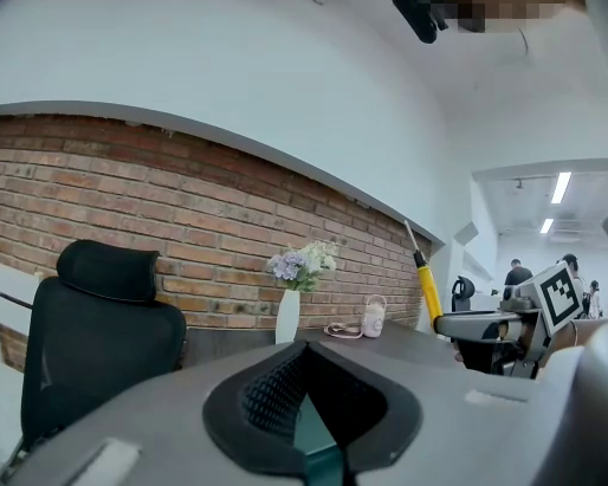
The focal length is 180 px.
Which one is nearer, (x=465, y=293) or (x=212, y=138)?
(x=212, y=138)

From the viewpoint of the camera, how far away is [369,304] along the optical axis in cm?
80.8

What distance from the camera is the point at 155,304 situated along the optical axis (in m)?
0.370

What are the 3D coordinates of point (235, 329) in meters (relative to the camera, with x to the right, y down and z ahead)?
(-0.262, 0.327, 0.615)

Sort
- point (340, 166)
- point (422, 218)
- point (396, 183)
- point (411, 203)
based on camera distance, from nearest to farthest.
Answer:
1. point (340, 166)
2. point (396, 183)
3. point (411, 203)
4. point (422, 218)

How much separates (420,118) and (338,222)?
43.50 inches

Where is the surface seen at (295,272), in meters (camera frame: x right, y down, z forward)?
(-0.027, 0.091, 0.542)

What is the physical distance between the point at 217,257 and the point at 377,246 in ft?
2.811

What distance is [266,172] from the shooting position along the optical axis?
0.682 m

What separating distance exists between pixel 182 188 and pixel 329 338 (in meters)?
0.800

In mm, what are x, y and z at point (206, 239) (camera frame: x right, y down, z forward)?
(-336, -16, 575)

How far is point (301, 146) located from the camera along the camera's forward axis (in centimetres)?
60.4

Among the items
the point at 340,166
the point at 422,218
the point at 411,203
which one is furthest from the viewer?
the point at 422,218

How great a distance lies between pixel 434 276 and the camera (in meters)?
1.349

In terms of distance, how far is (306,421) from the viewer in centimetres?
20.0

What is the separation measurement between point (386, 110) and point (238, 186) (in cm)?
92.4

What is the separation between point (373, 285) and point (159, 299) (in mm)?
1038

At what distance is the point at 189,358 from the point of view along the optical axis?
37.2 cm

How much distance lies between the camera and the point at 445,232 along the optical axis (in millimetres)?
1287

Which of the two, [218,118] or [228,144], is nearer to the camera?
[218,118]

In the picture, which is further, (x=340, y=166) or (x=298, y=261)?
(x=340, y=166)

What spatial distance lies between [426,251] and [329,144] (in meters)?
1.267

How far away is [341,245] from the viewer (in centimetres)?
87.1
